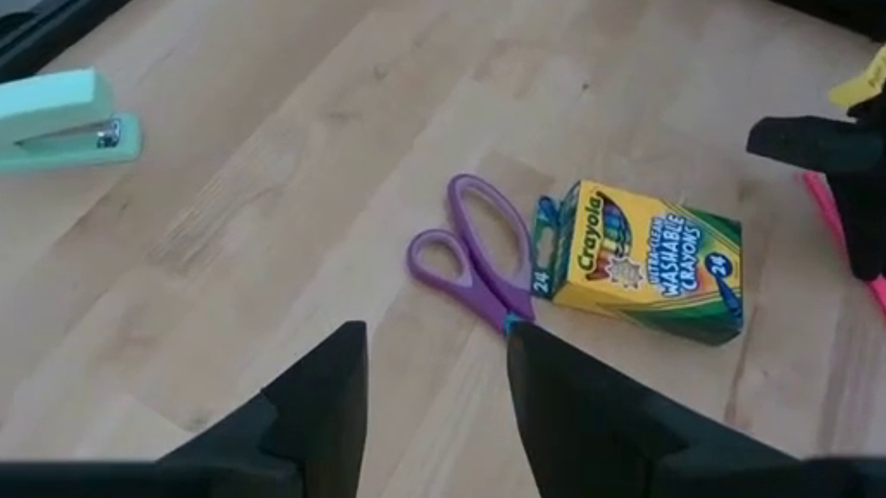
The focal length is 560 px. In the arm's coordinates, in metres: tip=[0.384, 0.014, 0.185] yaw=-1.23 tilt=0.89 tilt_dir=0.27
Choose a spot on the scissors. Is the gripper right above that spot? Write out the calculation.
Scissors: at (492, 292)
Spot straight below the gripper: (376, 488)
Error right in the image: about 0.064 m
Error up in the image: about 0.105 m
Image right, in the arm's axes = (cos(yaw), sin(yaw)) = (cos(-1.23), sin(-1.23)) = (0.334, -0.942)
Image up, in the arm's axes = (-sin(yaw), cos(yaw)) = (0.942, 0.334)
Move = error right * image right + error up * image up = 0.064 * (0.334, -0.942) + 0.105 * (0.942, 0.334) = (0.120, -0.025) m
Target = tip + move = (0.384, 0.014) + (0.120, -0.025) = (0.504, -0.011) m
Distance to move = sqrt(0.120^2 + (-0.025)^2) = 0.123 m
Lined up (within 0.02 m)? 0.123 >= 0.02, so no
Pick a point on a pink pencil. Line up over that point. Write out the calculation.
Pink pencil: at (881, 288)
Spot straight below the gripper: (376, 488)
Error right in the image: about 0.309 m
Error up in the image: about 0.117 m
Image right, in the arm's axes = (cos(yaw), sin(yaw)) = (cos(-1.23), sin(-1.23)) = (0.334, -0.942)
Image up, in the arm's axes = (-sin(yaw), cos(yaw)) = (0.942, 0.334)
Move = error right * image right + error up * image up = 0.309 * (0.334, -0.942) + 0.117 * (0.942, 0.334) = (0.213, -0.252) m
Target = tip + move = (0.384, 0.014) + (0.213, -0.252) = (0.597, -0.238) m
Distance to move = sqrt(0.213^2 + (-0.252)^2) = 0.330 m
Lined up already (within 0.02 m)? 0.330 >= 0.02, so no
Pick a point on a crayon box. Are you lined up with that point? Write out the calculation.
Crayon box: at (636, 255)
Spot straight below the gripper: (376, 488)
Error right in the image: about 0.142 m
Error up in the image: about 0.119 m
Image right, in the arm's axes = (cos(yaw), sin(yaw)) = (cos(-1.23), sin(-1.23)) = (0.334, -0.942)
Image up, in the arm's axes = (-sin(yaw), cos(yaw)) = (0.942, 0.334)
Move = error right * image right + error up * image up = 0.142 * (0.334, -0.942) + 0.119 * (0.942, 0.334) = (0.160, -0.094) m
Target = tip + move = (0.384, 0.014) + (0.160, -0.094) = (0.544, -0.080) m
Distance to move = sqrt(0.160^2 + (-0.094)^2) = 0.186 m
Lined up (within 0.02 m)? 0.186 >= 0.02, so no
